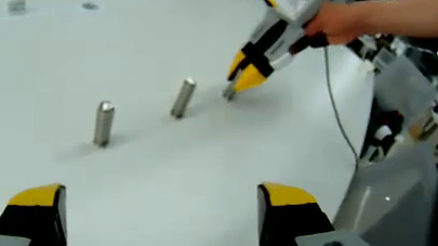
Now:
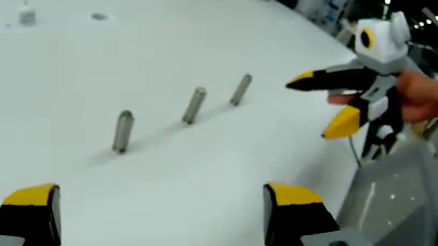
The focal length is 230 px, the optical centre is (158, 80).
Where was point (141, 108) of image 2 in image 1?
[124, 99]
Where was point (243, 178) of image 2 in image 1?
[233, 177]
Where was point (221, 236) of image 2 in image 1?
[205, 239]
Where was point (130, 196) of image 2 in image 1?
[109, 192]
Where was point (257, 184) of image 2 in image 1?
[248, 184]
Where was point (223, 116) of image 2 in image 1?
[213, 111]
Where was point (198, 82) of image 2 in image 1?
[187, 75]
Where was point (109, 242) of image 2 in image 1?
[85, 240]
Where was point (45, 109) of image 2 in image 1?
[28, 99]
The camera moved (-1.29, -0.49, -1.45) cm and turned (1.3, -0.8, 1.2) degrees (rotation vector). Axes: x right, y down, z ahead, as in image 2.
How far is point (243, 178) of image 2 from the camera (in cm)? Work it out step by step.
Match in image 1: (233, 177)
Lens distortion: too large to triangulate
Depth ≈ 25.4 cm
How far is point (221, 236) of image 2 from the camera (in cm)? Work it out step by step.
Match in image 1: (205, 239)
Lens distortion: too large to triangulate
Depth ≈ 18.8 cm
